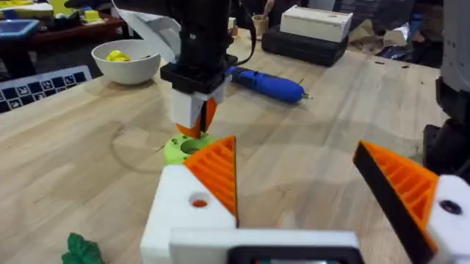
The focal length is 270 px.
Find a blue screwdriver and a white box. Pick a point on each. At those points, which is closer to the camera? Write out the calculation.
Blue screwdriver: at (275, 86), depth: about 57.6 cm
White box: at (312, 23), depth: about 77.7 cm
Comparison: 57.6 < 77.7
Closer: blue screwdriver
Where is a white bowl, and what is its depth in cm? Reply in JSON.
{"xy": [128, 72], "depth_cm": 57.1}
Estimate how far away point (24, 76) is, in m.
1.336
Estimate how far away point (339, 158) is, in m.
0.444
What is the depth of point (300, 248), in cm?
10.3
